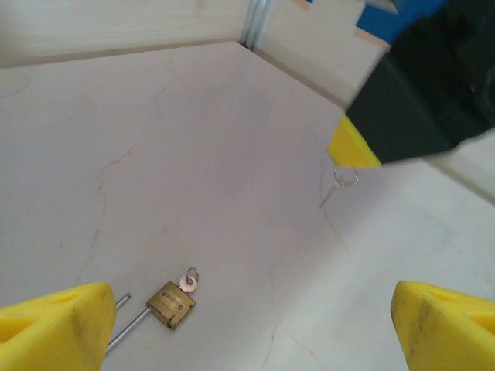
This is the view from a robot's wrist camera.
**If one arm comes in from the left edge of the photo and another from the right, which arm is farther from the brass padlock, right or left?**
right

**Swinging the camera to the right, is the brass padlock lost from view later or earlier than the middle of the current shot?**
earlier

